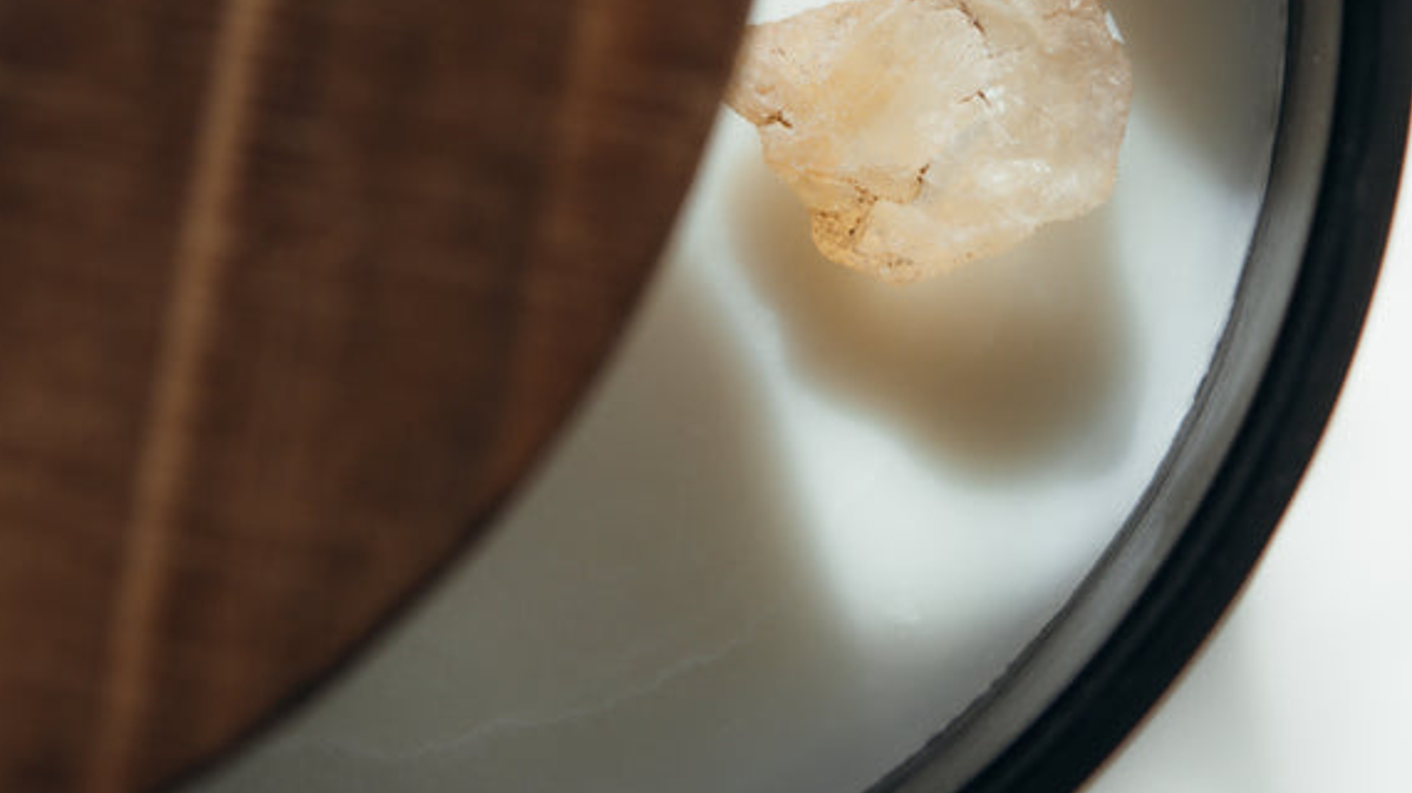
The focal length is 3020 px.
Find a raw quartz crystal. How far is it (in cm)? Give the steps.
Location: (942, 110)
Edges: (764, 149), (1125, 65)
Size in pixels = √((1125 - 764)² + (149 - 65)²) = 371 px
Real size ≈ 1.9 cm
Distance from the camera = focal length · real size / size in pixels = 3020 · 1.9 / 371 = 15.5 cm
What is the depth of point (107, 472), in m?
0.116
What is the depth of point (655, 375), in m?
0.158
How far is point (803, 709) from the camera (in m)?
0.159
